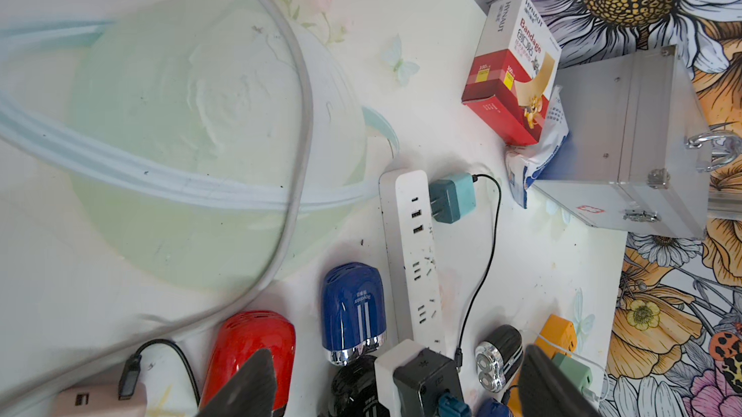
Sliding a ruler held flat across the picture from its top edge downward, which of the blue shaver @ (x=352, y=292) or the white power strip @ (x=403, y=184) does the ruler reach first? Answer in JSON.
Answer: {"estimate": "the white power strip"}
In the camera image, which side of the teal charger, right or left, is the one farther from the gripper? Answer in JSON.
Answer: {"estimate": "right"}
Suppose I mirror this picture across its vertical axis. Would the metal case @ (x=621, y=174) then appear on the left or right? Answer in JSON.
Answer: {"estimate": "left"}
